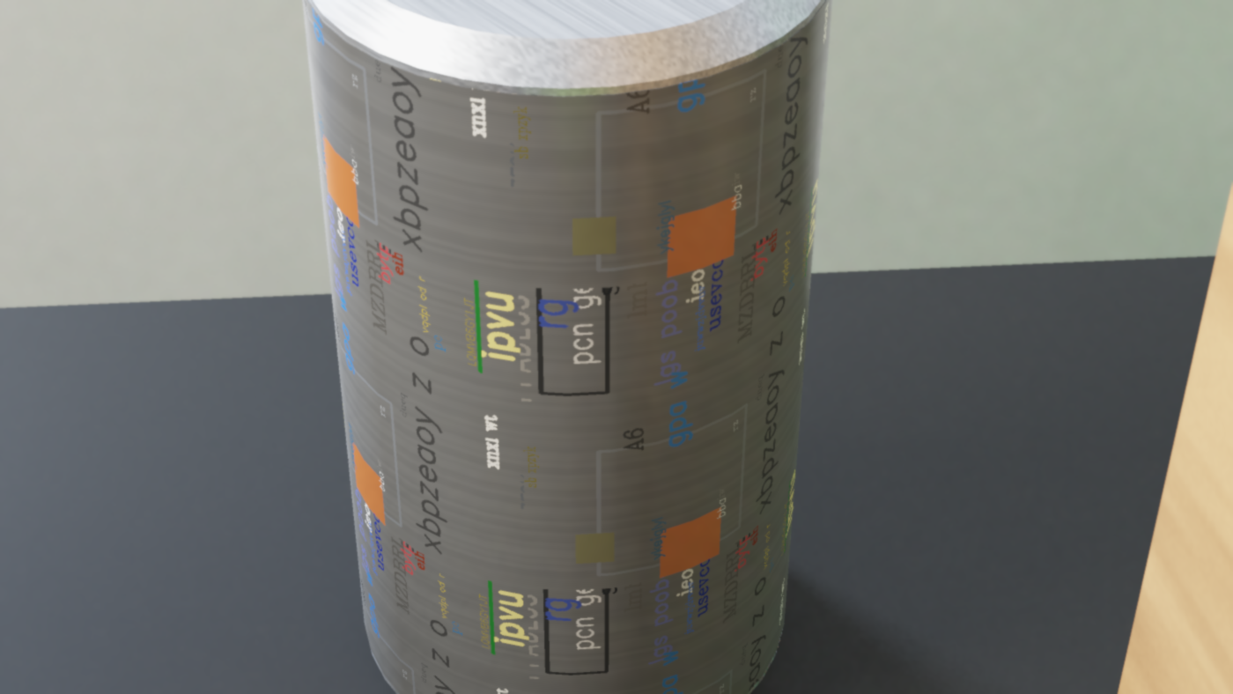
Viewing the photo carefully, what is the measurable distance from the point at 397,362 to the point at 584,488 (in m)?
0.029

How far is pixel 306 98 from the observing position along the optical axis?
0.635 metres

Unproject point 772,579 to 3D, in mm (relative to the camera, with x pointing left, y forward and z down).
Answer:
(-23, 306, 34)

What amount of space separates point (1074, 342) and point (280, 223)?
336 mm

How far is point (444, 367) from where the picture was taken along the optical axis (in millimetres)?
263

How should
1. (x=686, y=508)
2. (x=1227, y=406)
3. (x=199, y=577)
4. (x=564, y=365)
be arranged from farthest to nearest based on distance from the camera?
(x=199, y=577) → (x=686, y=508) → (x=564, y=365) → (x=1227, y=406)

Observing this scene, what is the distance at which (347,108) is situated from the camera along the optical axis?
9.84 inches

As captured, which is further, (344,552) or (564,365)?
(344,552)

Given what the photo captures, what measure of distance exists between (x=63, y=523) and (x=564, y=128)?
152 mm

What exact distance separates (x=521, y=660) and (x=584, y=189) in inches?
3.14

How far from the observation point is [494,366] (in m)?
0.260

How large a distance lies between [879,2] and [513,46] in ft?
1.351

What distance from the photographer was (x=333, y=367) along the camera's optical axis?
382mm

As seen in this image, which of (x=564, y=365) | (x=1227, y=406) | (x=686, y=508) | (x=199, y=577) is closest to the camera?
(x=1227, y=406)

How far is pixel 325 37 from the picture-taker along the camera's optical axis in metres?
0.248

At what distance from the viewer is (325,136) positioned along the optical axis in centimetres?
26.0

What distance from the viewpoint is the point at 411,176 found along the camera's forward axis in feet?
0.811

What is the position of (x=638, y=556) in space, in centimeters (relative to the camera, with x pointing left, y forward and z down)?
(-0.3, 28.0, 2.8)

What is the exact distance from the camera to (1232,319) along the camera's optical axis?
176 millimetres

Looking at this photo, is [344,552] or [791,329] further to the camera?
[344,552]

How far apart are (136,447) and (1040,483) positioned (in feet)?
0.514

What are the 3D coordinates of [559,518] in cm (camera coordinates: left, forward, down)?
(0.7, 27.4, 2.2)
